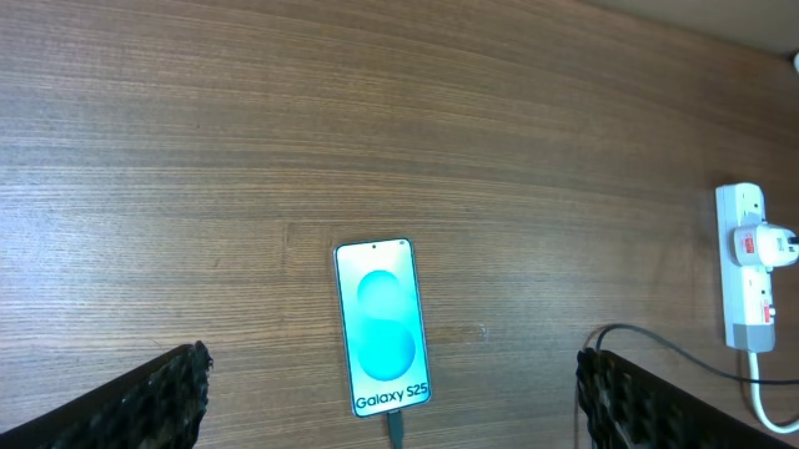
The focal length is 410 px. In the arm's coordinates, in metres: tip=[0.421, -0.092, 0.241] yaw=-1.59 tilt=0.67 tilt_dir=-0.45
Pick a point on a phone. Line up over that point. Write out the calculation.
Phone: pixel (376, 267)
Going straight down, the gripper lands at: (301, 308)
Offset right in the picture: about 0.060 m
Offset up in the picture: about 0.034 m
Picture right, in the arm's axes = (cos(yaw), sin(yaw)) = (cos(-1.59), sin(-1.59)) = (-0.019, -1.000)
Picture up, in the arm's axes = (-sin(yaw), cos(yaw)) = (1.000, -0.019)
Move = offset right * picture right + offset up * picture up = 0.060 * (-0.019, -1.000) + 0.034 * (1.000, -0.019) = (0.033, -0.061) m
New position = tip + move = (0.421, -0.092) + (0.033, -0.061) = (0.454, -0.153) m
Distance to move = sqrt(0.033^2 + (-0.061)^2) = 0.069 m
Lined up to begin with (within 0.02 m)? 0.069 >= 0.02, so no
